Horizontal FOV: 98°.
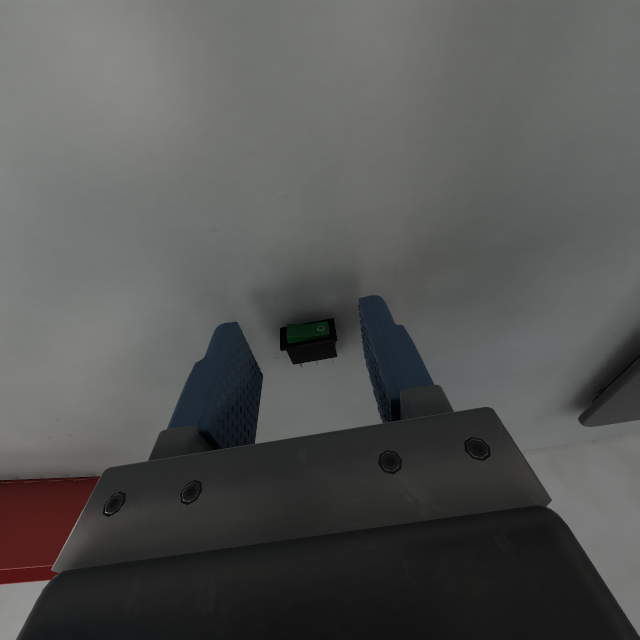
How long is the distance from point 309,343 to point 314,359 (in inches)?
0.76

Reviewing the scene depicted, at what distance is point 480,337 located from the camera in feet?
0.589

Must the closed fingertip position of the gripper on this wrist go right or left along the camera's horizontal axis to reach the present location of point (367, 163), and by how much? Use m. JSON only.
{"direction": "right", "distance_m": 0.024}

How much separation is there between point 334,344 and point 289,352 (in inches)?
1.02

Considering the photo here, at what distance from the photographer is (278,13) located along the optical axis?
0.247 ft

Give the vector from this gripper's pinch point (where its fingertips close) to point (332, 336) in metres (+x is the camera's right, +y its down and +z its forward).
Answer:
(0.013, -0.001, 0.017)

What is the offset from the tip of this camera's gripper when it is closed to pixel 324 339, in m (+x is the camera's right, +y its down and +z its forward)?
(0.009, 0.001, 0.017)

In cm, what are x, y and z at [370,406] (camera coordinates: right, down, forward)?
(4.2, 7.3, 23.1)

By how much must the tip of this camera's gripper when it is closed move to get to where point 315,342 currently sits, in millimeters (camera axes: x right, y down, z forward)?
(4, 2, 17)

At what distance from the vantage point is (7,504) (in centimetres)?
26.2

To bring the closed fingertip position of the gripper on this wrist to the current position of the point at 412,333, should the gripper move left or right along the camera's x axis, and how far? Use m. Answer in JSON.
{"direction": "right", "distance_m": 0.064}

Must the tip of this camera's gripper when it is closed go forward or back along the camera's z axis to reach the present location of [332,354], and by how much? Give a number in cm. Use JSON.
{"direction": "forward", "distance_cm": 3.1}

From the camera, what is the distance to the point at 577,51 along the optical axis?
0.086m

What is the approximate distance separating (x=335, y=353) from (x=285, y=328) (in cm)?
3.2

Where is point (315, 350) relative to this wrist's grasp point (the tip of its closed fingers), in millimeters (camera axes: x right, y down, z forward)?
(4, 8, 26)

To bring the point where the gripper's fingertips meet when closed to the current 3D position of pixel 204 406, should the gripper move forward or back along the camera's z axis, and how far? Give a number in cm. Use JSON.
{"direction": "back", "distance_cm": 4.4}

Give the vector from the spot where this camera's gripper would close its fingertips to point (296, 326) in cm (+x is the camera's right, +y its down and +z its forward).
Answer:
(-0.6, -0.6, 2.0)

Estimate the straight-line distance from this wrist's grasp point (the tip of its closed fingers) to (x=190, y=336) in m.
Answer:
0.073

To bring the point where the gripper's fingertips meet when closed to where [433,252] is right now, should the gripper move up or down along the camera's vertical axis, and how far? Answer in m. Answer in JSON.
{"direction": "up", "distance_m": 0.042}

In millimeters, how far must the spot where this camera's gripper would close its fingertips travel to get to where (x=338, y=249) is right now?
45
